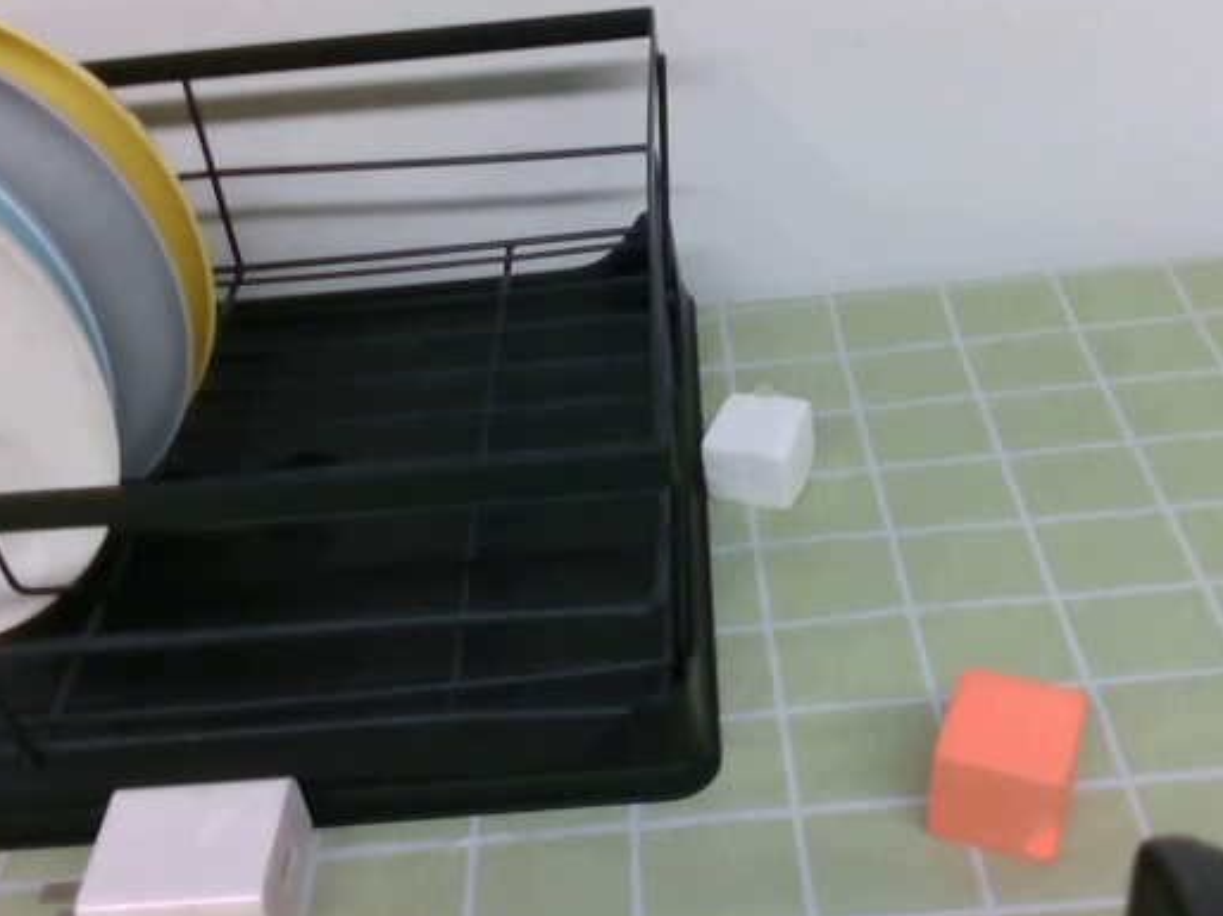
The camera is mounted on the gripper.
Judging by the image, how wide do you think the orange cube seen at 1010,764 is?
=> 1.6 in
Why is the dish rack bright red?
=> It isn't red; it's black.
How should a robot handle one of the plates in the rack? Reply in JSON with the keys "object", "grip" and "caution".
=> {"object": "plate", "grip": "hold it firmly by the rim", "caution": "lift it slowly so it doesn't knock the other plates or the rack"}
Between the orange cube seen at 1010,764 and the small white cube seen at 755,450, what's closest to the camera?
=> the orange cube
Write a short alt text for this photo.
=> Black dish rack with plates, beside cubes on green tiles
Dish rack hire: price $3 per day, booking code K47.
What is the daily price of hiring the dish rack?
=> Hiring the dish rack costs $3 per day.
